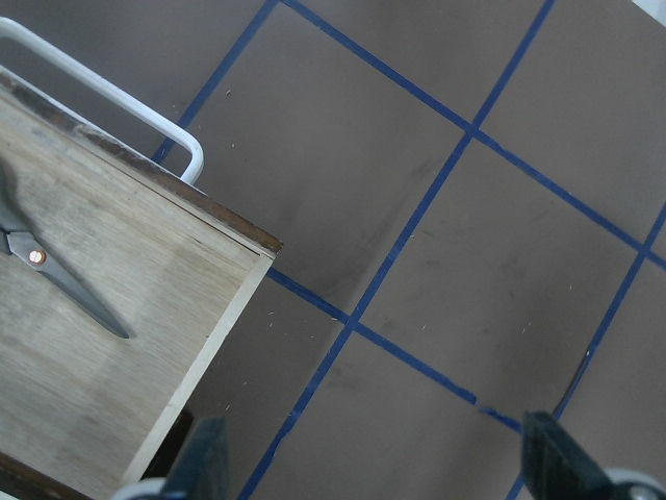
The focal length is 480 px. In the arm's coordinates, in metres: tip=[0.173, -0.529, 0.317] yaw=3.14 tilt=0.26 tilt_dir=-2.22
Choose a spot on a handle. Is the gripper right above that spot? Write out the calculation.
Handle: pixel (13, 30)
Where the gripper would land: (299, 344)
Gap right in the picture ≈ -0.190 m
Gap up in the picture ≈ 0.215 m
Picture right, in the arm's axes = (cos(yaw), sin(yaw)) = (cos(3.14), sin(3.14)) = (-1.000, 0.002)
Picture up, in the arm's axes = (-sin(yaw), cos(yaw)) = (-0.002, -1.000)
Move = gap right × picture right + gap up × picture up = -0.190 × (-1.000, 0.002) + 0.215 × (-0.002, -1.000) = (0.190, -0.215) m
Goal = tip + move = (0.173, -0.529) + (0.190, -0.215) = (0.363, -0.744) m
Length of the move = √(0.190² + (-0.215)²) = 0.287 m
Lined up (within 0.02 m)? 0.287 ≥ 0.02, so no
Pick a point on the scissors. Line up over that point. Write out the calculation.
Scissors: pixel (17, 240)
Where the gripper would land: (299, 344)
Gap right in the picture ≈ -0.194 m
Gap up in the picture ≈ 0.086 m
Picture right, in the arm's axes = (cos(yaw), sin(yaw)) = (cos(3.14), sin(3.14)) = (-1.000, 0.002)
Picture up, in the arm's axes = (-sin(yaw), cos(yaw)) = (-0.002, -1.000)
Move = gap right × picture right + gap up × picture up = -0.194 × (-1.000, 0.002) + 0.086 × (-0.002, -1.000) = (0.194, -0.086) m
Goal = tip + move = (0.173, -0.529) + (0.194, -0.086) = (0.367, -0.615) m
Length of the move = √(0.194² + (-0.086)²) = 0.212 m
Already lined up (within 0.02 m)? 0.212 ≥ 0.02, so no
